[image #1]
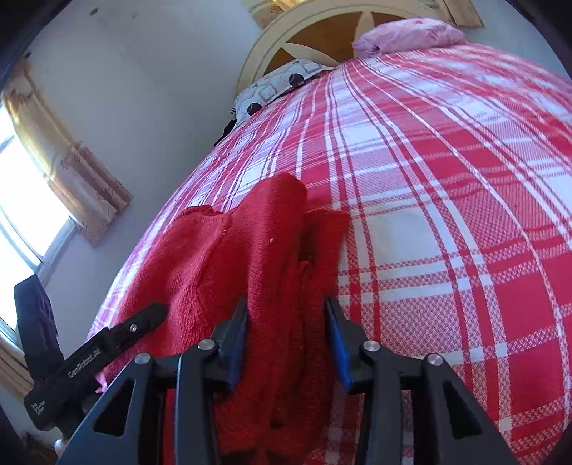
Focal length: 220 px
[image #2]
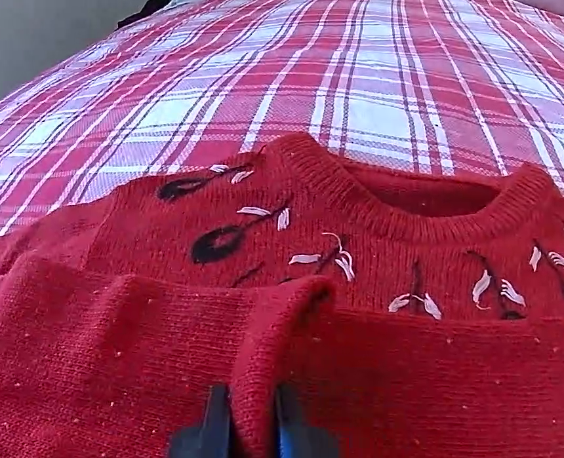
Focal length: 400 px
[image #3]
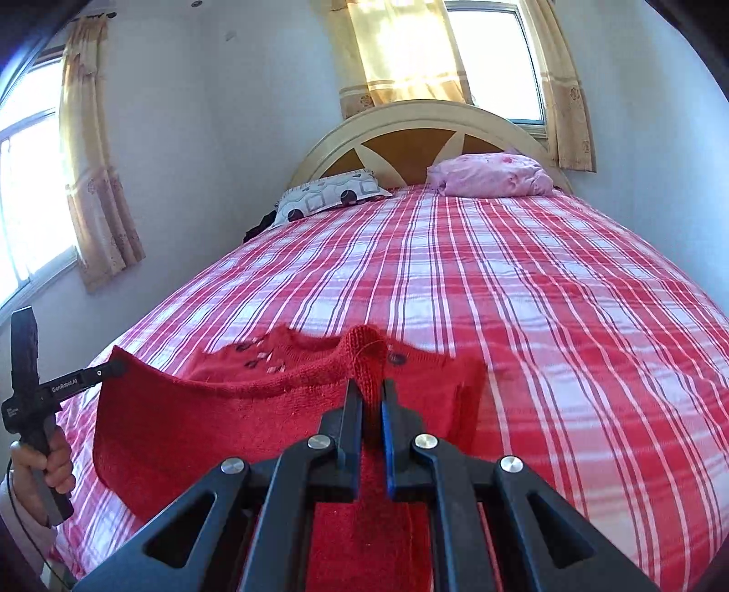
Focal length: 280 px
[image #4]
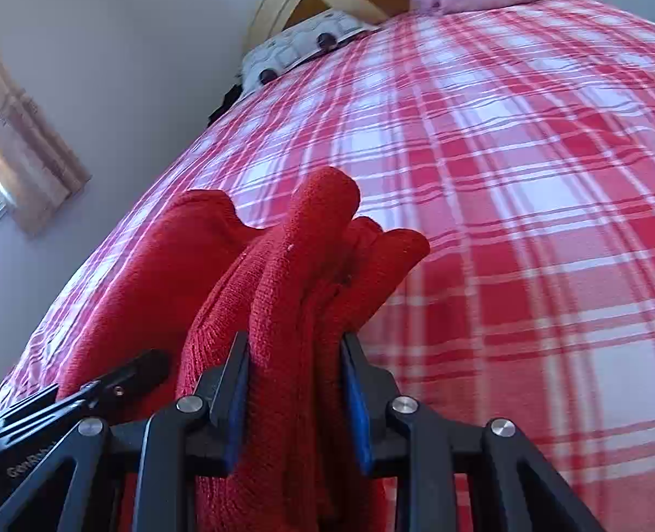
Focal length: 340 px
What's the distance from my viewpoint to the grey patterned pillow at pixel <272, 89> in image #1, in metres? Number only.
0.907

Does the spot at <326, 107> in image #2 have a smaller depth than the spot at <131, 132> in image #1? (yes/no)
yes

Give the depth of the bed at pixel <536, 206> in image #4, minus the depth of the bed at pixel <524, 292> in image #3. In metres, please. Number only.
-0.188

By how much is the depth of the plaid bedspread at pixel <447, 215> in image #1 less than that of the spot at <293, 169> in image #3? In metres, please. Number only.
1.569

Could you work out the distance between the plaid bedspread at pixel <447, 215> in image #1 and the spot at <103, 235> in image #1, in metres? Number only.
1.470

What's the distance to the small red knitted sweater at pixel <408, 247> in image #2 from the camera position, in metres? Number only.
0.170

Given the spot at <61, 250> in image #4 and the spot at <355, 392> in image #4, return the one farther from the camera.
spot at <61, 250> in image #4

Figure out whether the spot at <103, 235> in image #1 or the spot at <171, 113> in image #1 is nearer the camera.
spot at <103, 235> in image #1

